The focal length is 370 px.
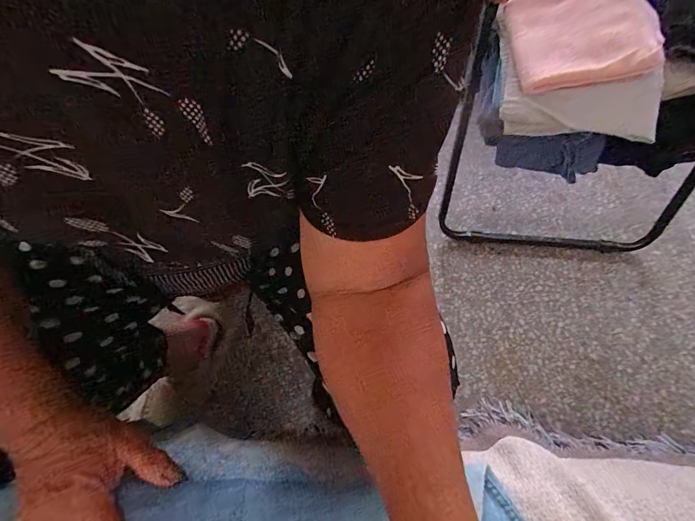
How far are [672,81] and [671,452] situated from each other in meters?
0.505

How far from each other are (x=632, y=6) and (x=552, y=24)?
96mm

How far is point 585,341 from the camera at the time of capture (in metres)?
0.776

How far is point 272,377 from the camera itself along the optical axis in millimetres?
752

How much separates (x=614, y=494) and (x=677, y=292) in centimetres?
71.8

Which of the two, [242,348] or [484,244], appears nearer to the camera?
[242,348]

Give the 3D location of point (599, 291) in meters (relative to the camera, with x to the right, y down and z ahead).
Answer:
(0.576, 0.069, 0.808)

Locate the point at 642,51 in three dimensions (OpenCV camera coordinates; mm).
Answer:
(376, -267, 430)

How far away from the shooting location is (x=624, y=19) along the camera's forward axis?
446 millimetres

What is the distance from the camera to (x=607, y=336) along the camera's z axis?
2.544 ft

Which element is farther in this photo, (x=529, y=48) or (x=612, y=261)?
(x=612, y=261)

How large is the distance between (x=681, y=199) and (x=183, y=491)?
1.072m

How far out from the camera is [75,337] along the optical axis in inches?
16.55

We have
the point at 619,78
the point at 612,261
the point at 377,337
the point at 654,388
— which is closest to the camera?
the point at 377,337

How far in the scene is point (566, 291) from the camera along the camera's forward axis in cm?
82.2

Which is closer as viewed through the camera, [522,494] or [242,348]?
[522,494]

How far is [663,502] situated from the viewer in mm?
320

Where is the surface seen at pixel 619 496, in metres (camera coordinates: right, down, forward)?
(0.242, 0.209, 0.323)

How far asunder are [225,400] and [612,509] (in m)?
0.579

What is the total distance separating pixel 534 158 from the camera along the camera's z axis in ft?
1.805

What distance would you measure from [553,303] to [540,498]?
0.592 m

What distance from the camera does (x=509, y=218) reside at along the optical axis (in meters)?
0.902

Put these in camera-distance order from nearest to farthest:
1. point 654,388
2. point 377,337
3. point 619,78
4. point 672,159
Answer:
point 377,337, point 619,78, point 672,159, point 654,388
